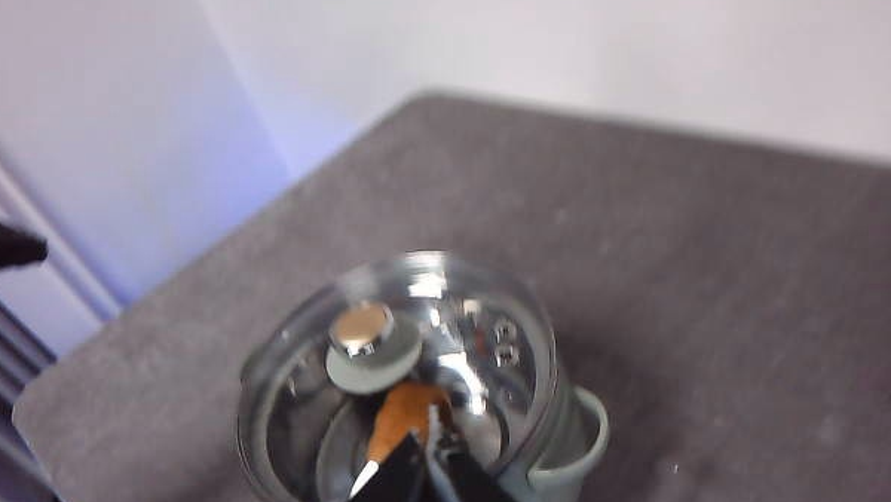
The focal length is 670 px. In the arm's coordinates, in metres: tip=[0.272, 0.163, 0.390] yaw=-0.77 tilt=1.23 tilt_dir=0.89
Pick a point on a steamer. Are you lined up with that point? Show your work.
Steamer: at (418, 394)
Spot straight below the gripper: below the picture
Error right in the picture ≈ -0.070 m
Error up in the picture ≈ 0.262 m
Picture right, in the arm's axes = (cos(yaw), sin(yaw)) = (cos(-0.77), sin(-0.77)) = (0.718, -0.696)
Picture up, in the arm's axes = (-sin(yaw), cos(yaw)) = (0.696, 0.718)
Move = error right · picture right + error up · picture up = -0.070 · (0.718, -0.696) + 0.262 · (0.696, 0.718) = (0.132, 0.237) m
New position = tip + move = (0.272, 0.163) + (0.132, 0.237) = (0.404, 0.400) m
Distance to move = √(0.132² + 0.237²) = 0.271 m
Lined up (within 0.02 m)? 0.271 ≥ 0.02, so no
